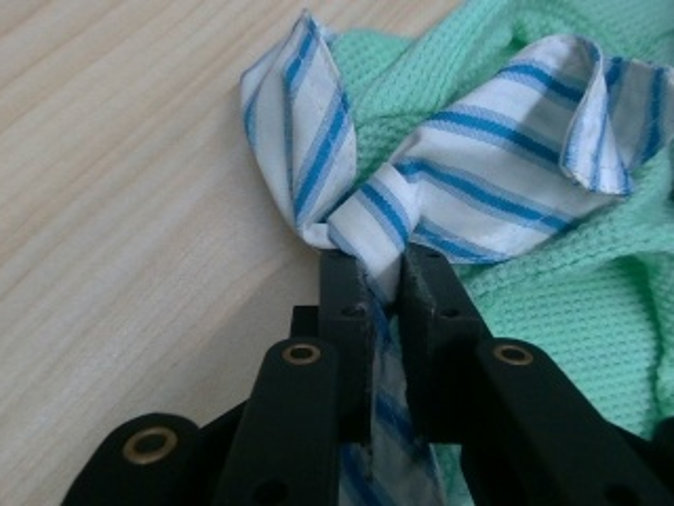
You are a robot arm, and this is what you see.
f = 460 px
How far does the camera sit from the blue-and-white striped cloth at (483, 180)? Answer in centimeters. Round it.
10 centimeters

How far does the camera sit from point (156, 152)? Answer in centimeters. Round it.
12 centimeters

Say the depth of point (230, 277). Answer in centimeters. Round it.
12 centimeters

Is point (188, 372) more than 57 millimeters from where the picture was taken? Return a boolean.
True

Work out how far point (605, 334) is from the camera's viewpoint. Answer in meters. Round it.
0.11 meters

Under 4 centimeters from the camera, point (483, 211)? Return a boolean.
False

